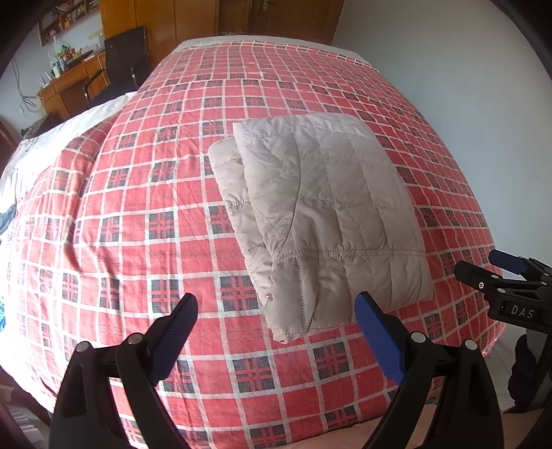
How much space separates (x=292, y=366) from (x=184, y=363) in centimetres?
12.8

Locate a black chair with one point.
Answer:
(124,58)

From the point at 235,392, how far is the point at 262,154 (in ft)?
0.920

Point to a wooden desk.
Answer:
(69, 86)

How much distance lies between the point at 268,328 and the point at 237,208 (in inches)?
5.75

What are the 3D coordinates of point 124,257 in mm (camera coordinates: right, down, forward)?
(-216, 30, 244)

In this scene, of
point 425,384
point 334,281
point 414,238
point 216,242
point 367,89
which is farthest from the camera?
point 367,89

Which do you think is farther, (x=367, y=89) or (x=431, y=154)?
(x=367, y=89)

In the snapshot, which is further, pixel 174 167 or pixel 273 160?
pixel 174 167

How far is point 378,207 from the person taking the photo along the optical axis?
8.85 inches

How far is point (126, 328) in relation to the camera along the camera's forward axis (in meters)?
0.206

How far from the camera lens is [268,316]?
6.45 inches

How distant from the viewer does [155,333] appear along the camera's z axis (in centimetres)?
7.2

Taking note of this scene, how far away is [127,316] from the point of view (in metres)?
0.213

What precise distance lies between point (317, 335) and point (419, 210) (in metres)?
0.308

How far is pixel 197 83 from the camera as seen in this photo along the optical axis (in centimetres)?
43.8

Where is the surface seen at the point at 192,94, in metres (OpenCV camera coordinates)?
(-0.208, -0.353, 0.411)

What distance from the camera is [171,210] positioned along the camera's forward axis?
11.11 inches

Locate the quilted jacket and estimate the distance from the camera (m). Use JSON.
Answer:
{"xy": [321, 221], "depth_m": 0.206}

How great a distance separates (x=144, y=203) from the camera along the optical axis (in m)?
0.283

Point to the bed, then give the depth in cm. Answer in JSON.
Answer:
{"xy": [138, 193], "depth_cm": 28.8}

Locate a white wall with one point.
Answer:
[449, 69]
